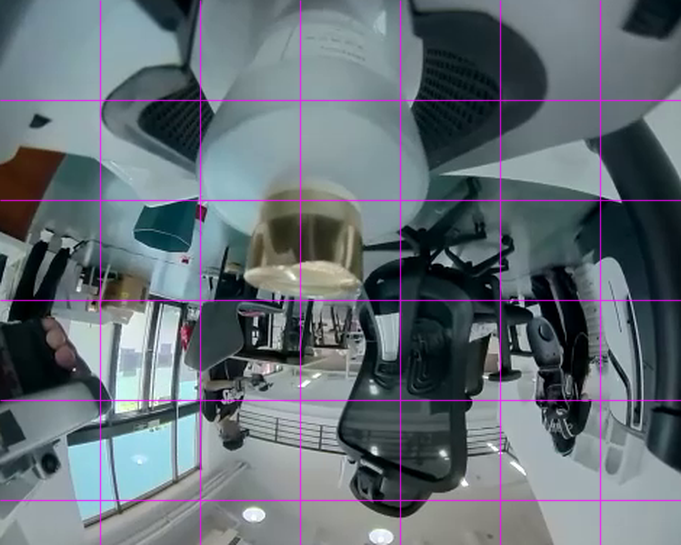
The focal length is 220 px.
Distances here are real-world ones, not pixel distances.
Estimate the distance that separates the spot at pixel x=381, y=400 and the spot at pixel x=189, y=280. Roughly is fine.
2.6 m

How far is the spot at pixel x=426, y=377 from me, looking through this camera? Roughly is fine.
0.6 m

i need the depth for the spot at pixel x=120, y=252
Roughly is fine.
1.4 m

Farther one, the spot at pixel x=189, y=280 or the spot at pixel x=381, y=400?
the spot at pixel x=189, y=280

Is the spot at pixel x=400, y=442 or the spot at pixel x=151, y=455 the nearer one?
the spot at pixel x=400, y=442

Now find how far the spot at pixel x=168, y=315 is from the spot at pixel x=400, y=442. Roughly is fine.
4.9 m

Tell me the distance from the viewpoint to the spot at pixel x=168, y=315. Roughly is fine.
3.6 m

